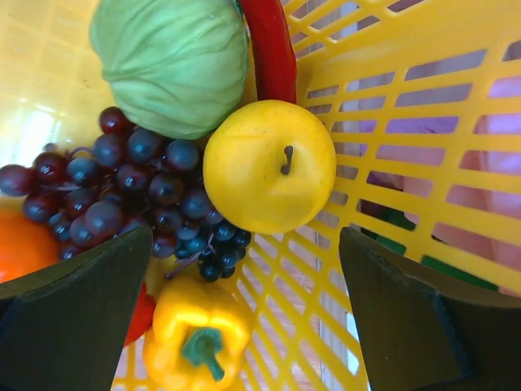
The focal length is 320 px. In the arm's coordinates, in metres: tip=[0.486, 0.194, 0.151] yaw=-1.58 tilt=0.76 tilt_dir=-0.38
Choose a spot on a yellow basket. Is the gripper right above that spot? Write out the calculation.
Yellow basket: pixel (413, 76)
Where the gripper would land: (227, 218)
Error right in the image ≈ 0.099 m
Error up in the image ≈ 0.079 m
Image right, in the arm's axes = (cos(yaw), sin(yaw)) = (cos(-1.58), sin(-1.58)) = (-0.009, -1.000)
Image up, in the arm's axes = (-sin(yaw), cos(yaw)) = (1.000, -0.009)
Move = error right × image right + error up × image up = 0.099 × (-0.009, -1.000) + 0.079 × (1.000, -0.009) = (0.078, -0.100) m
New position = tip + move = (0.486, 0.194) + (0.078, -0.100) = (0.564, 0.094) m
Distance to move = √(0.078² + (-0.100)²) = 0.127 m
Lined up (within 0.02 m)? 0.127 ≥ 0.02, so no
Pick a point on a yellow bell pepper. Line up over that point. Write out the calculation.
Yellow bell pepper: pixel (198, 337)
Where the gripper would land: (227, 218)
Error right in the image ≈ -0.016 m
Error up in the image ≈ -0.086 m
Image right, in the arm's axes = (cos(yaw), sin(yaw)) = (cos(-1.58), sin(-1.58)) = (-0.009, -1.000)
Image up, in the arm's axes = (-sin(yaw), cos(yaw)) = (1.000, -0.009)
Move = error right × image right + error up × image up = -0.016 × (-0.009, -1.000) + (-0.086) × (1.000, -0.009) = (-0.086, 0.017) m
New position = tip + move = (0.486, 0.194) + (-0.086, 0.017) = (0.400, 0.211) m
Distance to move = √((-0.086)² + 0.017²) = 0.088 m
Lined up already (within 0.02 m)? 0.088 ≥ 0.02, so no
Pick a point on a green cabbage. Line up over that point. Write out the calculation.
Green cabbage: pixel (172, 54)
Where the gripper would land: (227, 218)
Error right in the image ≈ -0.028 m
Error up in the image ≈ 0.084 m
Image right, in the arm's axes = (cos(yaw), sin(yaw)) = (cos(-1.58), sin(-1.58)) = (-0.009, -1.000)
Image up, in the arm's axes = (-sin(yaw), cos(yaw)) = (1.000, -0.009)
Move = error right × image right + error up × image up = -0.028 × (-0.009, -1.000) + 0.084 × (1.000, -0.009) = (0.084, 0.027) m
New position = tip + move = (0.486, 0.194) + (0.084, 0.027) = (0.570, 0.221) m
Distance to move = √(0.084² + 0.027²) = 0.088 m
Lined up already (within 0.02 m)? 0.088 ≥ 0.02, so no
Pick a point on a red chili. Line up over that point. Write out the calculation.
Red chili: pixel (273, 54)
Where the gripper would land: (227, 218)
Error right in the image ≈ 0.028 m
Error up in the image ≈ 0.091 m
Image right, in the arm's axes = (cos(yaw), sin(yaw)) = (cos(-1.58), sin(-1.58)) = (-0.009, -1.000)
Image up, in the arm's axes = (-sin(yaw), cos(yaw)) = (1.000, -0.009)
Move = error right × image right + error up × image up = 0.028 × (-0.009, -1.000) + 0.091 × (1.000, -0.009) = (0.091, -0.029) m
New position = tip + move = (0.486, 0.194) + (0.091, -0.029) = (0.577, 0.165) m
Distance to move = √(0.091² + (-0.029)²) = 0.096 m
Lined up already (within 0.02 m)? 0.096 ≥ 0.02, so no
